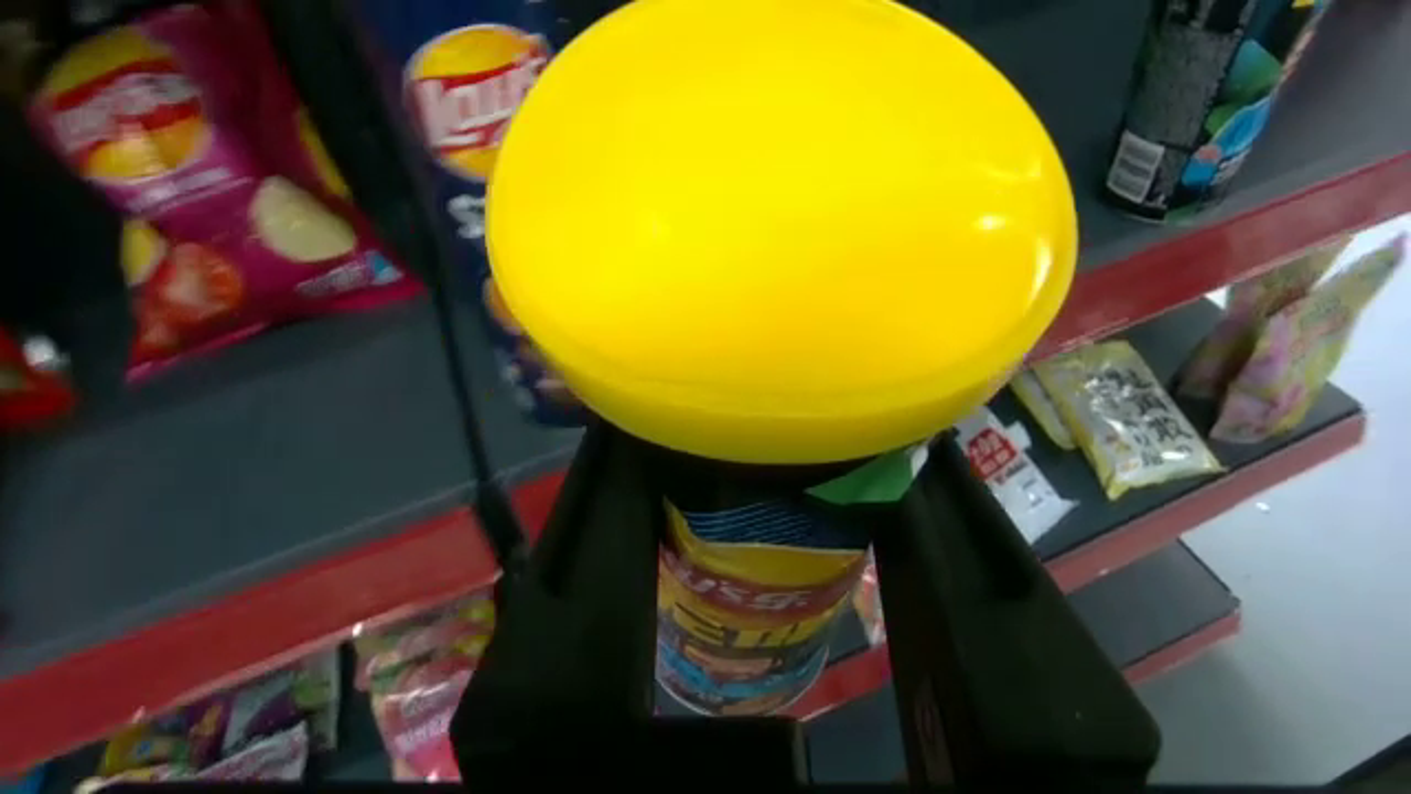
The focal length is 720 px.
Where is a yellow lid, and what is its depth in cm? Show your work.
Position in the image: (781, 219)
Edges: (488, 231), (1074, 231)
Size in the image = 1074 - 488 = 586 px
Actual size: about 5.7 cm
Distance from the camera = focal length * actual size / size in the image = 720 * 5.7 / 586 = 7.0 cm
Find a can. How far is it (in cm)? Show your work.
Position in the image: (1222, 47)
Edges: (1138, 59), (1263, 124)
Size in the image = sqrt((1263 - 1138)^2 + (124 - 59)^2) = 141 px
Actual size: about 7.2 cm
Distance from the camera = focal length * actual size / size in the image = 720 * 7.2 / 141 = 36.8 cm
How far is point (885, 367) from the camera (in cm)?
6.2
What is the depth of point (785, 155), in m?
0.069
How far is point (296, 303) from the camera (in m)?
0.404
